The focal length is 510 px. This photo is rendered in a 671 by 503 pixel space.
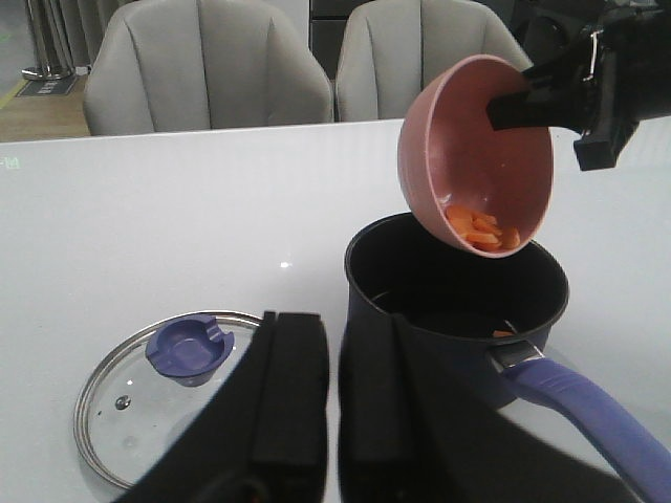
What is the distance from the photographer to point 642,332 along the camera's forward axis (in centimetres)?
47.5

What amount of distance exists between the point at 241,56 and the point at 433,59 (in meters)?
0.45

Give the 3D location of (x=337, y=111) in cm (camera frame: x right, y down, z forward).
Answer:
(0.1, -25.3, 111.4)

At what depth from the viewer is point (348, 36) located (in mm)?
1147

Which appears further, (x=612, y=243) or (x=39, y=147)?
(x=39, y=147)

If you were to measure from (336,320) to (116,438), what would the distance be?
20.1 centimetres

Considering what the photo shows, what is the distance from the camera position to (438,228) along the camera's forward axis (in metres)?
0.34

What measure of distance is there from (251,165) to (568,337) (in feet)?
1.62

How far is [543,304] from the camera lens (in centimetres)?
41.1

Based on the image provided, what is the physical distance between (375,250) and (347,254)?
6.2cm

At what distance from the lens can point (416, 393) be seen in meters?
0.08

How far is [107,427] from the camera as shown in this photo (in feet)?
1.24

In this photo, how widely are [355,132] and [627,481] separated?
70.4cm

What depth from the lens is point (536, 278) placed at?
1.409 ft

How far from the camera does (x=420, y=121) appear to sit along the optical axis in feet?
1.07

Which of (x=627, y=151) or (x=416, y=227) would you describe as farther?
(x=627, y=151)

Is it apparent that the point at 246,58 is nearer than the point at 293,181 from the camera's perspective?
No

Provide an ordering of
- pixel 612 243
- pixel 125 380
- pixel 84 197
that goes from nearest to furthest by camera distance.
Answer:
pixel 125 380 < pixel 612 243 < pixel 84 197

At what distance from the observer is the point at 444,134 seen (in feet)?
1.28

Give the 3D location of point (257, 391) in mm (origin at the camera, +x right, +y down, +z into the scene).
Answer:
(-13, 26, 82)

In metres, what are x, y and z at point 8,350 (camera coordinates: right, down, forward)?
(-0.279, 0.104, 0.441)

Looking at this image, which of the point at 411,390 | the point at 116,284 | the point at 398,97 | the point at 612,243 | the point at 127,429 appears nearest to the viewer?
the point at 411,390
